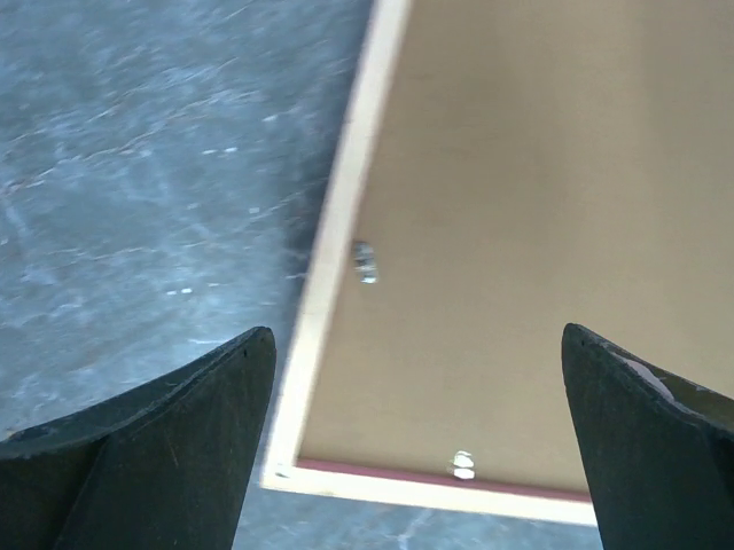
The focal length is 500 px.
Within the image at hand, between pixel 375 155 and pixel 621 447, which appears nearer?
pixel 621 447

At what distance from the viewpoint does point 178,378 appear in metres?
0.108

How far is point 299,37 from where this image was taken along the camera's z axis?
0.260m

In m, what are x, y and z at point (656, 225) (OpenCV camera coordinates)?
(0.186, -0.032, 0.299)

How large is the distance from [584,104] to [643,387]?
0.787 feet

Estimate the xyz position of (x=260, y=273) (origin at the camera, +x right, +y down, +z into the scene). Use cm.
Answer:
(-5.6, -0.1, 27.6)

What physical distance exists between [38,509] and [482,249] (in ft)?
0.832

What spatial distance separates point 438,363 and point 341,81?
0.169 metres

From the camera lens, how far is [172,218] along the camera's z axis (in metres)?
0.267

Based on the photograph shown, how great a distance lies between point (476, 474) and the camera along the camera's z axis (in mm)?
311

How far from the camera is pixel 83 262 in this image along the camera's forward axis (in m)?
0.266

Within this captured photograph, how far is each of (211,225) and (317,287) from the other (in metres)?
0.063

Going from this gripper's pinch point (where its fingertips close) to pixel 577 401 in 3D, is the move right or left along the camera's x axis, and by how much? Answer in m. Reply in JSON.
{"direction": "right", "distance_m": 0.042}

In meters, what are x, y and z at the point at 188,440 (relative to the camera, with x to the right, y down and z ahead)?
(-0.034, 0.032, 0.099)

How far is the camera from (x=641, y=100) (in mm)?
285

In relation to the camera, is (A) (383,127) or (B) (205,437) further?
(A) (383,127)

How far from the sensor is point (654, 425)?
0.277 feet

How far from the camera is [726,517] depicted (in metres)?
0.063

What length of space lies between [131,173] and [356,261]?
12.1 cm

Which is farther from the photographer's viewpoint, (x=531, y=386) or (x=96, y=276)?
(x=531, y=386)

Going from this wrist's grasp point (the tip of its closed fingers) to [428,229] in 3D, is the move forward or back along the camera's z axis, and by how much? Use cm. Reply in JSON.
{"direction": "forward", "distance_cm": 13.4}

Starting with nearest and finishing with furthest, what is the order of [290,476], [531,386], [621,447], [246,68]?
1. [621,447]
2. [246,68]
3. [290,476]
4. [531,386]

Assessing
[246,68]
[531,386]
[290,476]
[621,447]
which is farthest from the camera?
[531,386]

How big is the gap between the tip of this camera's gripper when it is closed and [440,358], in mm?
153

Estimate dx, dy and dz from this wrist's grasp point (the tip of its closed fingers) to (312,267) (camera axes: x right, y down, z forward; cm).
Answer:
(-4.4, -2.3, 12.7)

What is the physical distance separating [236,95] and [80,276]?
12.1 centimetres

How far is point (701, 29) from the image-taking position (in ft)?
0.930
